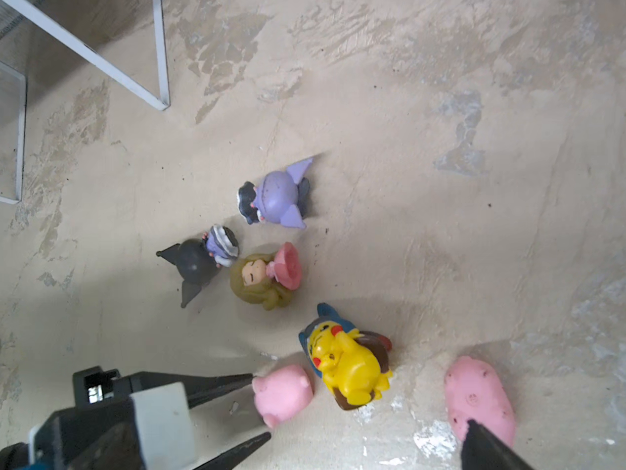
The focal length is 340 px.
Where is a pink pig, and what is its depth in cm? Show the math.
Pixel: (477, 399)
Edge pixels: (447, 409), (506, 397)
Size in the image = sqrt((506 - 447)**2 + (409 - 397)**2) = 60 px
Physical size ~ 3.0 cm
Depth = focal length * physical size / size in the image = 340 * 3.0 / 60 = 17.0 cm
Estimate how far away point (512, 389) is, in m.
0.192
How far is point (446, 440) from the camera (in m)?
0.201
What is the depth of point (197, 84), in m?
0.348
